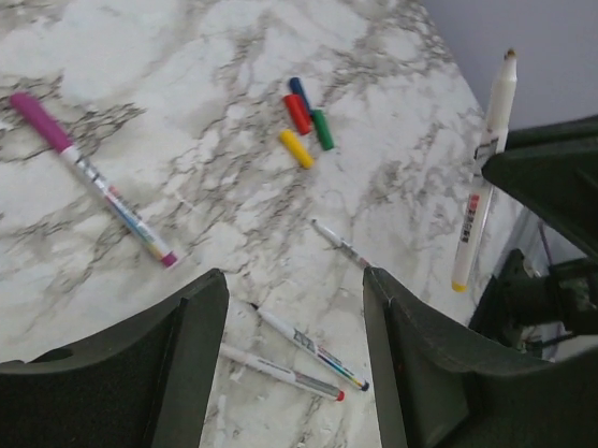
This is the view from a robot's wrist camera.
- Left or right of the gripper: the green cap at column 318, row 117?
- right
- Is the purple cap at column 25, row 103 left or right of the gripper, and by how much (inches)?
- 6.7 inches to the left
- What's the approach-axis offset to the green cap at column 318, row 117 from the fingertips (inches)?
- roughly 10.8 inches
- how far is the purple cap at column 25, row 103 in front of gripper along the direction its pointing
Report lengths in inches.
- roughly 5.6 inches
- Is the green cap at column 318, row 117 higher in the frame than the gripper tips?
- yes
